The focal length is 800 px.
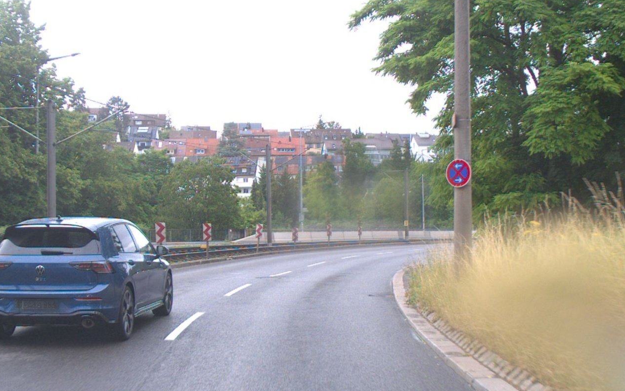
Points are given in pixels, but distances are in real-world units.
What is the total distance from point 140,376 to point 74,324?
5.12 ft

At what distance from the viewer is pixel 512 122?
84.8 ft

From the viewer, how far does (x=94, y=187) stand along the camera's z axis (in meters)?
59.9

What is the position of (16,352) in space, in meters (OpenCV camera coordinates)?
(-3.23, 1.63, 8.59)

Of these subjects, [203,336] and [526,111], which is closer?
[203,336]

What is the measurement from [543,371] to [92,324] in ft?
15.2

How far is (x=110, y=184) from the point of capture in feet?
191

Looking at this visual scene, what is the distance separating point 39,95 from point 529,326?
47.6 m

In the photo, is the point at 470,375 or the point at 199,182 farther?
the point at 199,182

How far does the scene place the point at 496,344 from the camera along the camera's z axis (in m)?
8.17

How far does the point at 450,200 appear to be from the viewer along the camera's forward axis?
1025 inches

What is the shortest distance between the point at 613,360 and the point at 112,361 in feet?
16.6

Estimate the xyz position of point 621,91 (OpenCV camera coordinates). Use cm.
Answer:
(842, -270, 2212)

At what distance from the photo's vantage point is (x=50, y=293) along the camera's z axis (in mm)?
8457

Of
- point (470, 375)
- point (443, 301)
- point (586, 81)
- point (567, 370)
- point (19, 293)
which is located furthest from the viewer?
point (586, 81)

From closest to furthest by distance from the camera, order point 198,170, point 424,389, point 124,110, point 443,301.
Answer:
point 424,389 < point 443,301 < point 124,110 < point 198,170

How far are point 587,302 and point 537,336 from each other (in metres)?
0.73

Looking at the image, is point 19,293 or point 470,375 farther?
point 19,293

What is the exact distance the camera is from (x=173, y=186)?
218ft

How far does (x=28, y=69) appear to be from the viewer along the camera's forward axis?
160 feet

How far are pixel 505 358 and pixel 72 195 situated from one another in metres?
48.5

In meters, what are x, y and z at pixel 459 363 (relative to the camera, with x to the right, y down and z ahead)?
(1.51, 1.64, 8.25)

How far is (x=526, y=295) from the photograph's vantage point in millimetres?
7581
